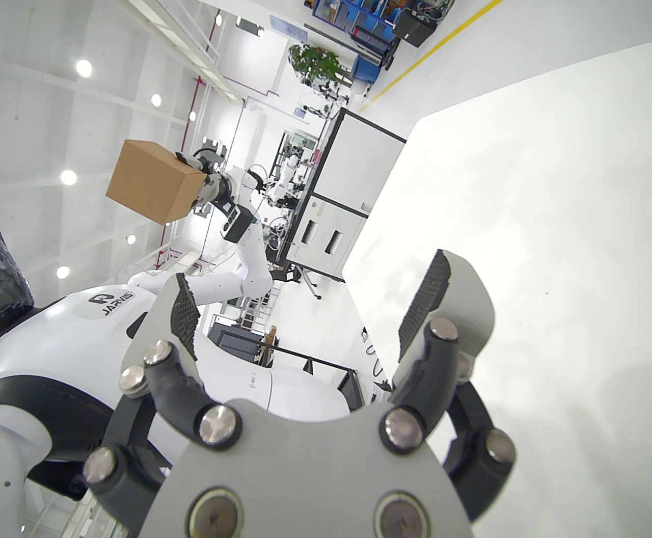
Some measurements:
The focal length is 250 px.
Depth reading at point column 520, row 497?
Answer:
It's about 0.21 m away.
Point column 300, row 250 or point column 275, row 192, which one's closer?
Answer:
Point column 300, row 250 is nearer the lens.
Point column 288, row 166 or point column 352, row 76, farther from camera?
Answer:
Point column 352, row 76 is the more distant one.
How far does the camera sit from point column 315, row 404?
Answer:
Maybe 0.49 m.
